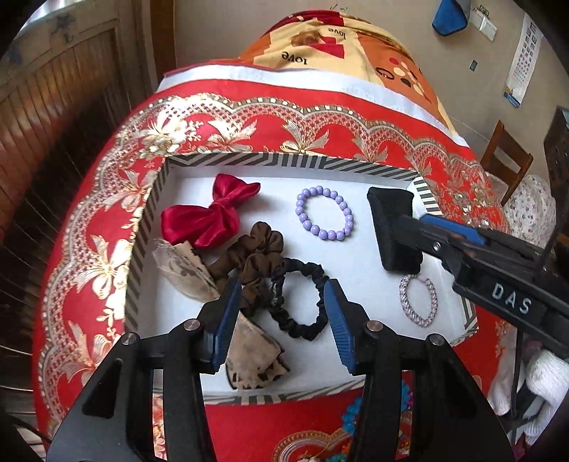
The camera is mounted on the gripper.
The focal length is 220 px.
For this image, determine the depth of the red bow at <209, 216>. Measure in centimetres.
Approx. 18.5 cm
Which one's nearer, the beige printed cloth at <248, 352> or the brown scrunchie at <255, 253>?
The beige printed cloth
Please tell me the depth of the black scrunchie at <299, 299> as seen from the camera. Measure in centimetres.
Approx. 18.6 cm
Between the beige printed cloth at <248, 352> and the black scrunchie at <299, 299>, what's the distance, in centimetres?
Approx. 7.0 cm
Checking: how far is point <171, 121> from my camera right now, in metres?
Approx. 0.279 m
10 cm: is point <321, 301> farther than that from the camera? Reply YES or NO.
YES
